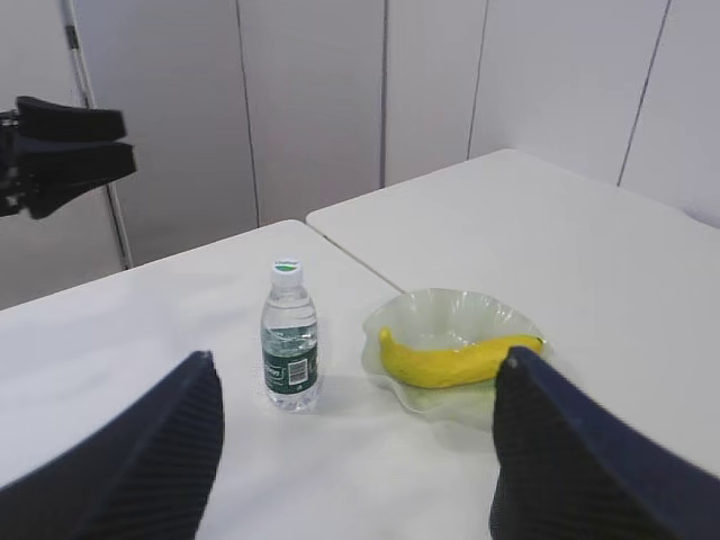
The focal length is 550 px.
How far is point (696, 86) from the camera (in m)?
0.988
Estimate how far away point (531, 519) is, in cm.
10.0
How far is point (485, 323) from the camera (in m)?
0.711
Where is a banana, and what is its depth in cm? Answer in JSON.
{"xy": [476, 362], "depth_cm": 63.9}
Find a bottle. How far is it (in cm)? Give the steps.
Location: (288, 325)
Opposite edges: (261, 336), (316, 333)
Span in the image = sqrt((316 - 261)**2 + (336 - 333)**2) = 55 px
Physical span ~ 5.7 cm
Depth = focal length * physical span / span in the image = 550 * 5.7 / 55 = 57.0 cm
